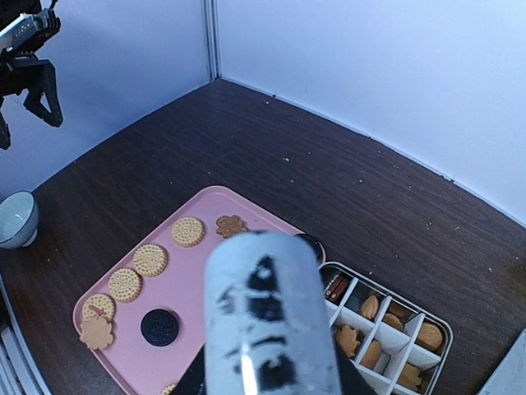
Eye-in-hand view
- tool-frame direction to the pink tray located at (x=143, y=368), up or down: down
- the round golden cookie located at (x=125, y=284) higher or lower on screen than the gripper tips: higher
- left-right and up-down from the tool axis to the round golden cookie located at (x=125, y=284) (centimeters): left 18.7, down 14.7
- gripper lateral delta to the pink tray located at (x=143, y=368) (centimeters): left 14.5
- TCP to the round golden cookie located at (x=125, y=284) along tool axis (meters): 0.183
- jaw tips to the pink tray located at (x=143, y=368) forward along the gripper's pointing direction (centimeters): 9.4
